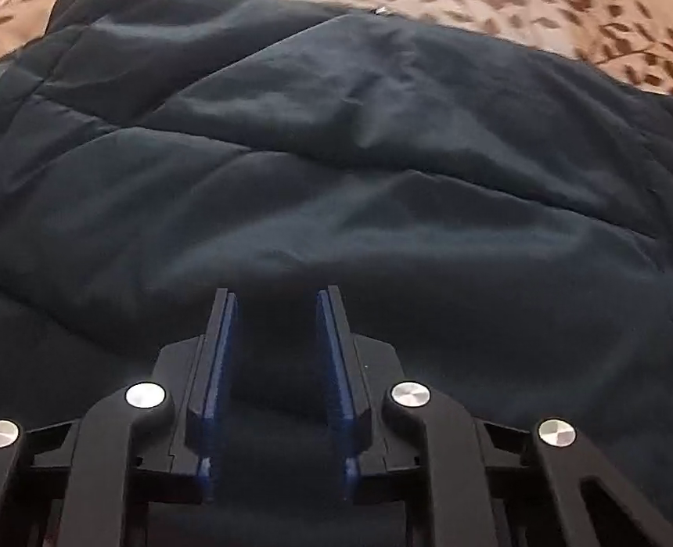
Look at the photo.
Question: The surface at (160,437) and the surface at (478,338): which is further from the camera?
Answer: the surface at (478,338)

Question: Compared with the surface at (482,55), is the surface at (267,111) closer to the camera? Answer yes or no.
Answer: yes

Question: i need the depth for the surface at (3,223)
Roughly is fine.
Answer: 0.18 m

